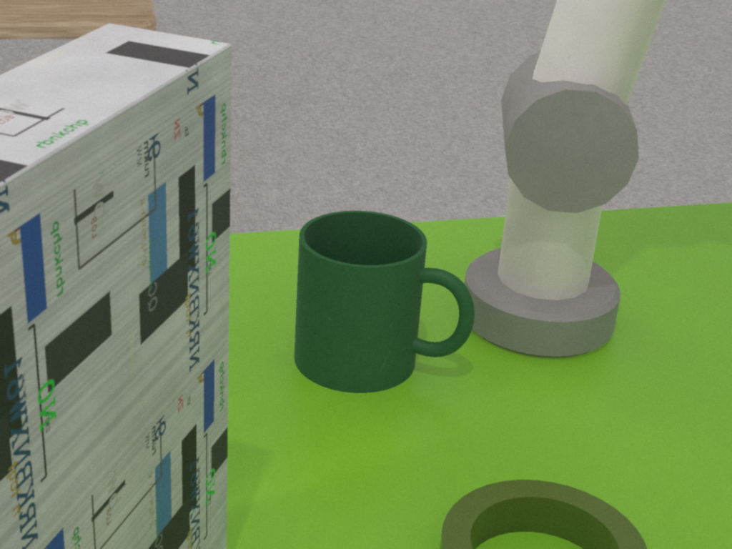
The direct distance between the surface at (495, 342) and the mug seen at (367, 302) works out to 12.8 centimeters.
Relative to the camera, the surface at (355, 536) sits at a depth of 62.5 centimeters.
The camera sees the mug seen at (367, 302) at a depth of 71.5 centimeters.
Between the surface at (378, 14) and the surface at (497, 515), the more distant from the lens is the surface at (378, 14).
